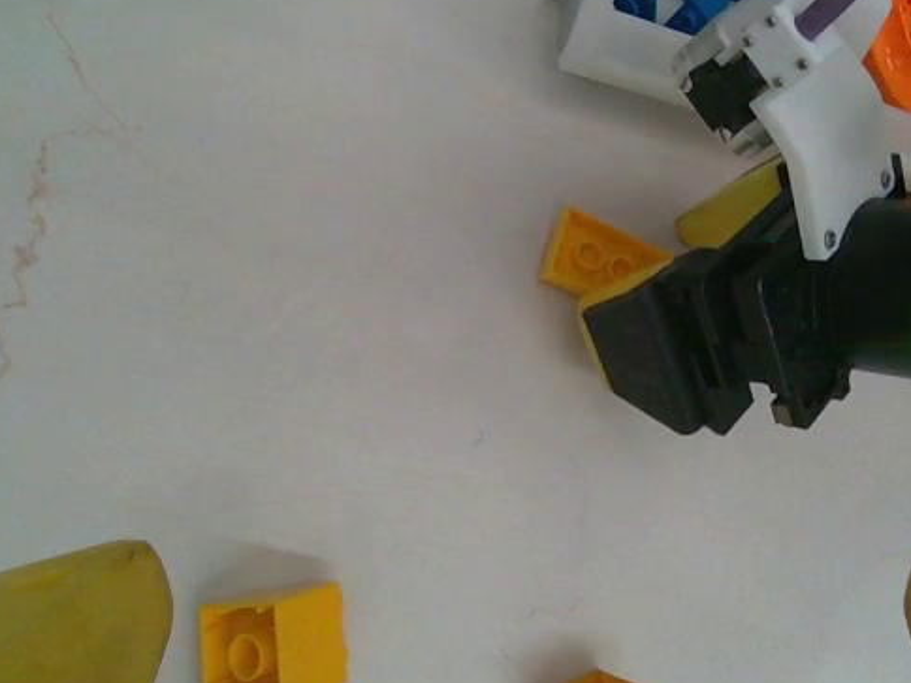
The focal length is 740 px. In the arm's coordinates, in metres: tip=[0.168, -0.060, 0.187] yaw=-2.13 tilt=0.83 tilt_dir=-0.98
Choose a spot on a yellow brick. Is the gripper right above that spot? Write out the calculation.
Yellow brick: pixel (273, 651)
Where the gripper would land: (323, 543)
Error right in the image ≈ -0.016 m
Error up in the image ≈ -0.030 m
Image right, in the arm's axes = (cos(yaw), sin(yaw)) = (cos(-2.13), sin(-2.13)) = (-0.531, -0.848)
Image up, in the arm's axes = (-sin(yaw), cos(yaw)) = (0.848, -0.531)
Move = error right × image right + error up × image up = -0.016 × (-0.531, -0.848) + (-0.030) × (0.848, -0.531) = (-0.017, 0.029) m
New position = tip + move = (0.168, -0.060) + (-0.017, 0.029) = (0.151, -0.031) m
Distance to move = √((-0.017)² + 0.029²) = 0.034 m
Lined up (within 0.02 m)? 0.034 ≥ 0.02, so no
